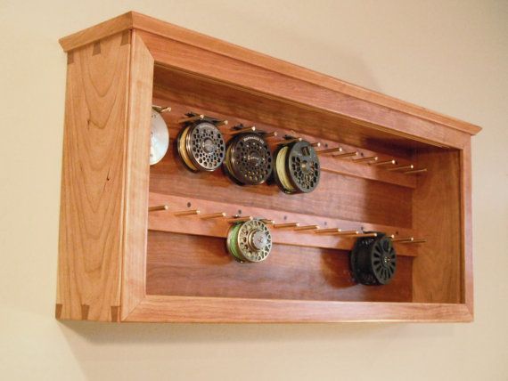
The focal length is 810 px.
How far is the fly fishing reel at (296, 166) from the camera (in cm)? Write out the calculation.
Endpoints: (298, 139), (298, 193)
Physical size ≈ 15.8 cm
Size in the image = 193 − 139 = 54 px
Distance = focal length × physical size / size in the image = 810 × 15.8 / 54 = 237.0 cm
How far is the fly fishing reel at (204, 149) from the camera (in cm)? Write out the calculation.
Endpoints: (201, 120), (201, 172)
Physical size ≈ 13.4 cm
Size in the image = 172 − 120 = 52 px
Distance = focal length × physical size / size in the image = 810 × 13.4 / 52 = 208.7 cm
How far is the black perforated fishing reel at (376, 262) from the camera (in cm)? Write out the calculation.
Endpoints: (378, 233), (378, 285)
Physical size ≈ 16.5 cm
Size in the image = 285 − 233 = 52 px
Distance = focal length × physical size / size in the image = 810 × 16.5 / 52 = 257.0 cm
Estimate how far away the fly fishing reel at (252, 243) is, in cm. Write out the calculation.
Endpoints: (226, 241), (272, 241)
Physical size ≈ 12.5 cm
Size in the image = 272 − 226 = 46 px
Distance = focal length × physical size / size in the image = 810 × 12.5 / 46 = 220.1 cm
